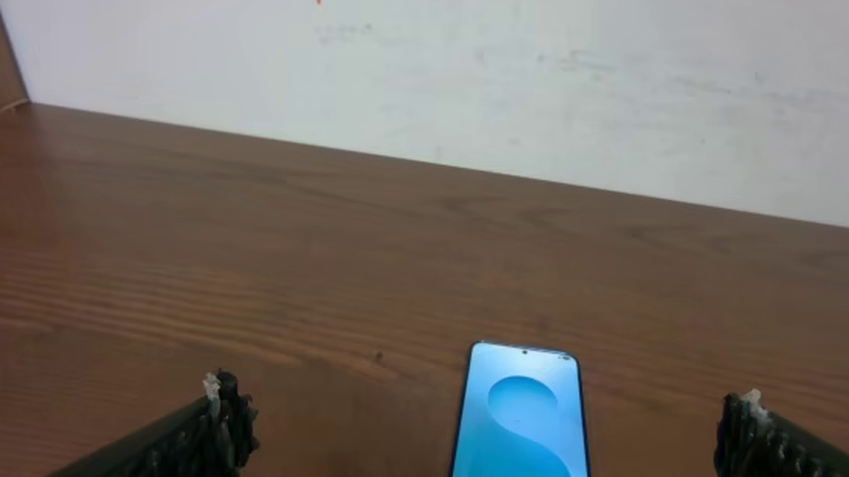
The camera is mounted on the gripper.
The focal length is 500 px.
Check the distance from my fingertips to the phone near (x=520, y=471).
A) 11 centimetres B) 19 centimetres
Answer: B)
